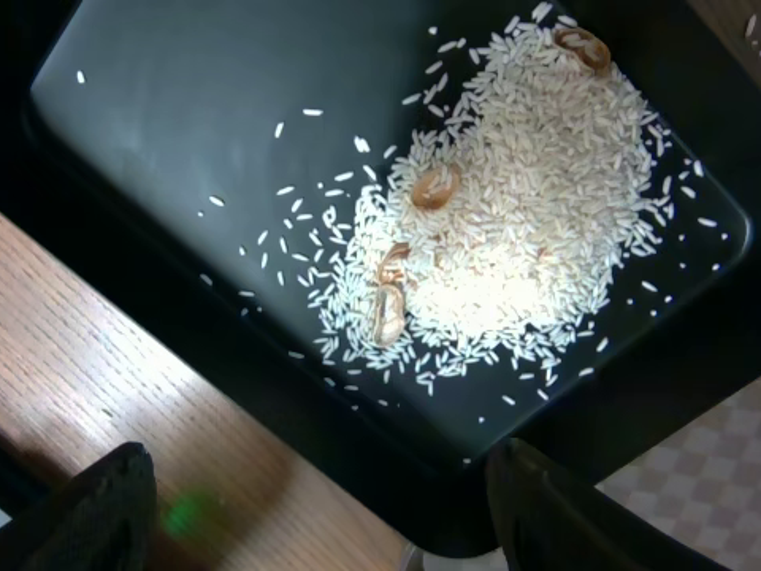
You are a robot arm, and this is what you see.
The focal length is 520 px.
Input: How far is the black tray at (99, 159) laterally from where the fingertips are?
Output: That's 8.7 cm to the left.
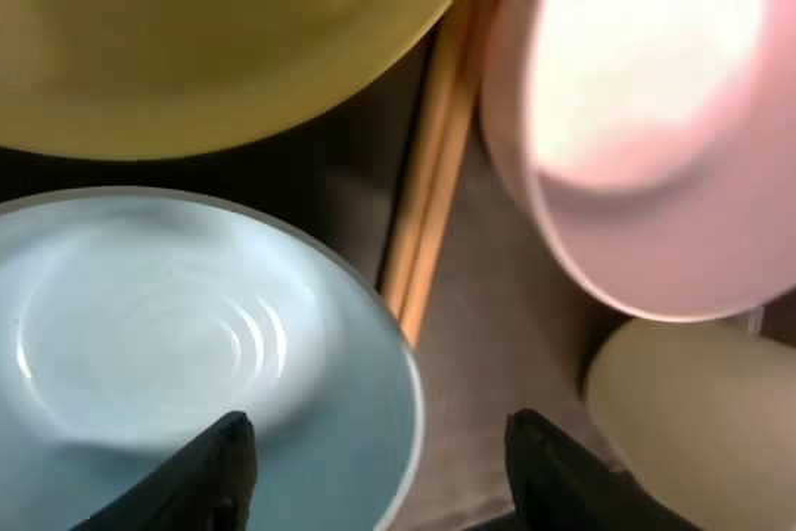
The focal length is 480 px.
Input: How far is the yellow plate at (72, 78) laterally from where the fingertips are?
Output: That's 6.9 cm to the left.
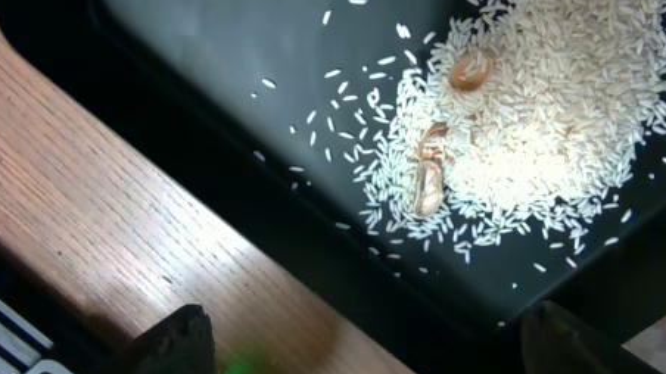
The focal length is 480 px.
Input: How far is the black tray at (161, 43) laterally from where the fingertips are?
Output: That's 8.7 cm to the left.
